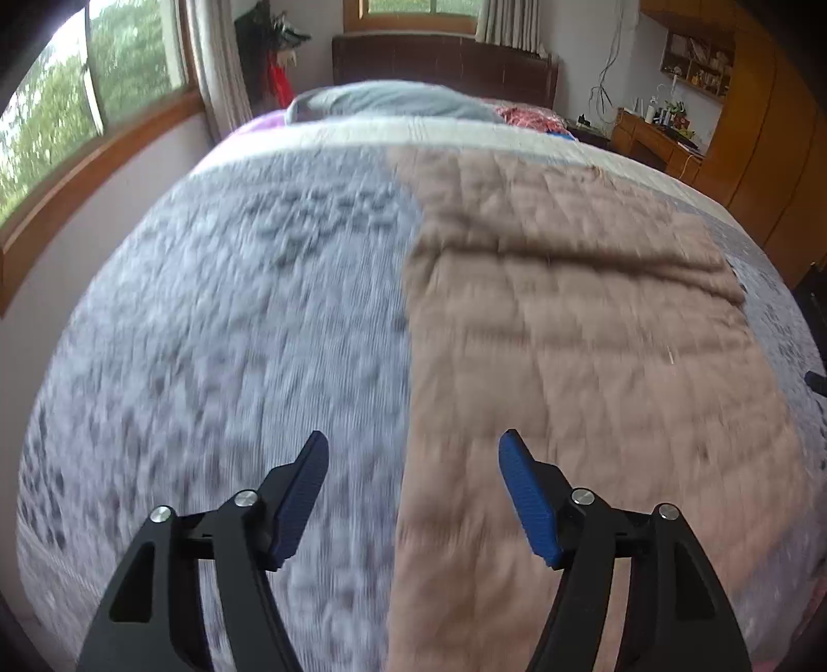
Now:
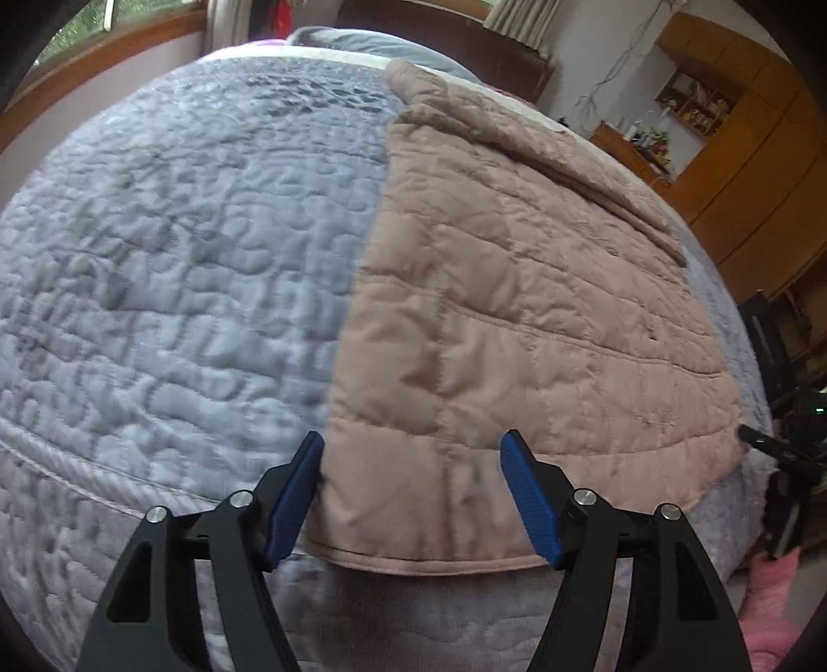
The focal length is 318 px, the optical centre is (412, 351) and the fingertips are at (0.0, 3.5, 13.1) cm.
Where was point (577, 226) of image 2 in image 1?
[627, 345]
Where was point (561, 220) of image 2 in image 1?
[610, 347]
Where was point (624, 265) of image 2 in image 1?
[679, 371]
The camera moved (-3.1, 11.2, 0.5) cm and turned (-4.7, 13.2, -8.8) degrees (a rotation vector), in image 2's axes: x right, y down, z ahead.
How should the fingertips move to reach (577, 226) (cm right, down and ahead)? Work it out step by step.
Same point in image 1: (627, 345)
Lens distortion: too large to triangulate
Estimated depth ~ 23.5 cm
Right of the camera ~ 14.3 cm
Down from the camera ~ -10.9 cm
Offset = (right, down, depth) - fingertips = (14.3, -10.9, 23.5) - (0.0, 3.5, 13.1) = (14.3, -14.4, 10.4) cm
Between the fingers? no
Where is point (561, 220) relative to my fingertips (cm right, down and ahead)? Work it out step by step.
Same point in image 1: (610, 347)
Lens distortion: too large to triangulate
Estimated depth ~ 22.7 cm
Right of the camera ~ 12.4 cm
Down from the camera ~ -10.9 cm
Offset = (right, down, depth) - fingertips = (12.4, -10.9, 22.7) - (0.0, 3.5, 13.1) = (12.4, -14.4, 9.6) cm
Between the fingers? no
